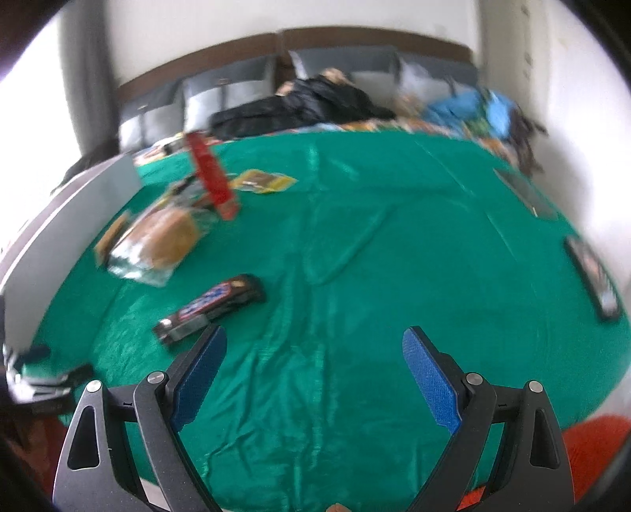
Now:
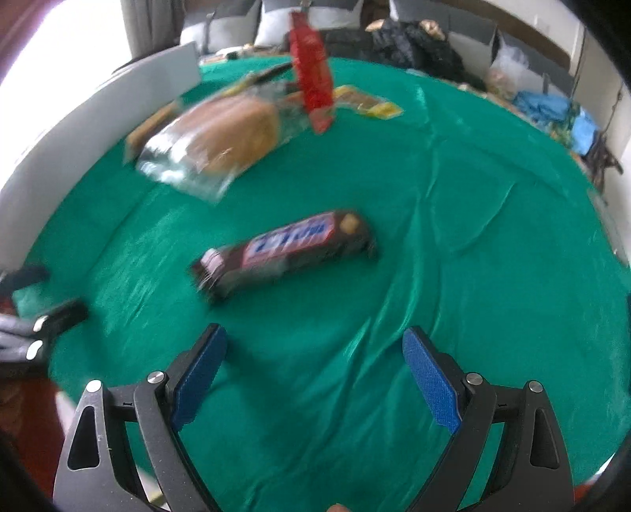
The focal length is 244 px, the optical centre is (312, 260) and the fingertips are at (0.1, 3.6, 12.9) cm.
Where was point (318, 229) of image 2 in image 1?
[219, 292]
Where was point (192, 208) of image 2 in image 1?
[150, 294]
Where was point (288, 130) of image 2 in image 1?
[204, 226]
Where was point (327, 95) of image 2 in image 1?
[225, 192]
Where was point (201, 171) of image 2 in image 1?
[150, 270]
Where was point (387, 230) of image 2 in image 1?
[271, 280]
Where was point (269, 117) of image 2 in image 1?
[187, 222]
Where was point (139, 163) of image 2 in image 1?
[109, 267]
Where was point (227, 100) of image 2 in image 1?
[159, 212]
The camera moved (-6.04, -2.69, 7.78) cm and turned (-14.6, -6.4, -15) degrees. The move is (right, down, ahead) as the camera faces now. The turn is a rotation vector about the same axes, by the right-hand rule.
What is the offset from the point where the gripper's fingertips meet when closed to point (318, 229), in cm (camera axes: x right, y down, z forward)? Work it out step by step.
Same point in image 1: (219, 292)
Lens distortion: too large to triangulate
Estimated depth ≈ 13.4 cm
Right of the camera = (x − centre x) × depth / focal length = (318 − 312) × 13.4 / 244 = 0.3 cm
Down from the camera = (y − centre y) × depth / focal length = (229 − 260) × 13.4 / 244 = -1.7 cm
From the fingertips = (right, down, depth) − fingertips = (0.3, -1.7, 13.4) − (0.1, 3.6, 12.9) = (0.2, -5.3, 0.5) cm
Between the fingers? no
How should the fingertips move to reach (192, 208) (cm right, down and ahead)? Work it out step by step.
Same point in image 1: (150, 294)
Lens distortion: too large to triangulate
Estimated depth ≈ 17.0 cm
Right of the camera ≈ -9.3 cm
Down from the camera ≈ -4.1 cm
From the fingertips = (right, down, depth) − fingertips = (-9.3, -4.1, 17.0) − (0.1, 3.6, 12.9) = (-9.4, -7.7, 4.1) cm
Between the fingers? no
